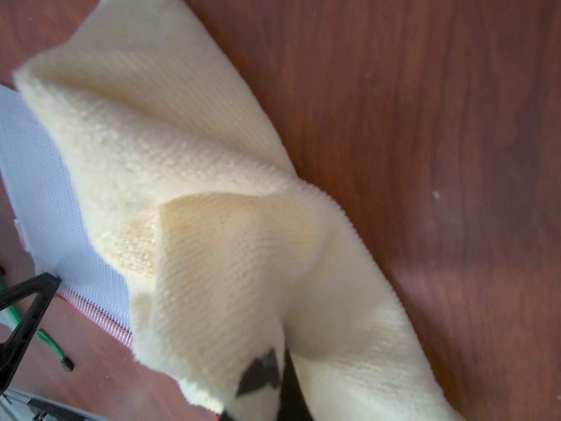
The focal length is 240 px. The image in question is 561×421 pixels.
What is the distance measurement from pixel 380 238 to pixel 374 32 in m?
0.07

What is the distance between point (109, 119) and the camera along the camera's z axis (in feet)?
0.19

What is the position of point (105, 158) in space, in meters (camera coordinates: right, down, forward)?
(-0.047, -0.013, 0.061)

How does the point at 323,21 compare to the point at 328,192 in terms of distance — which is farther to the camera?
the point at 328,192

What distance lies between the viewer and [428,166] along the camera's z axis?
81 millimetres

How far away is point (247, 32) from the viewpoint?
0.08 meters

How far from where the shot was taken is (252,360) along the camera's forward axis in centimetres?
6.6

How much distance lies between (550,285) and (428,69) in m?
0.08

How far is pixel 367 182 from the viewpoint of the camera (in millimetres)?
88

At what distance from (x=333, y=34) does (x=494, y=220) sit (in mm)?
77

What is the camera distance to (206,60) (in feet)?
0.26

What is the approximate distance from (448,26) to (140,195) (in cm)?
9.8

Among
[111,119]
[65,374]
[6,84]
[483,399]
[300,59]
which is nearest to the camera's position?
[111,119]

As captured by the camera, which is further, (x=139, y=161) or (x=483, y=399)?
(x=483, y=399)

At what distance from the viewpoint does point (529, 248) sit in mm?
81

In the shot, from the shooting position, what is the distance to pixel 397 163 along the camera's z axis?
0.08m

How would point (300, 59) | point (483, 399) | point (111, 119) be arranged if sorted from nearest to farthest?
1. point (111, 119)
2. point (300, 59)
3. point (483, 399)

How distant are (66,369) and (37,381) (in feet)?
0.55

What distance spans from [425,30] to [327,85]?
0.03 m

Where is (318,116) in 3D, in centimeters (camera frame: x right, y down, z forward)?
(1.3, -3.1, 8.5)

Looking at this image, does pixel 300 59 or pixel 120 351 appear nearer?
pixel 300 59

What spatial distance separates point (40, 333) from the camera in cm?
27.2

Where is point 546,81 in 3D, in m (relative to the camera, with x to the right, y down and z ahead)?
(0.070, -0.032, 0.065)
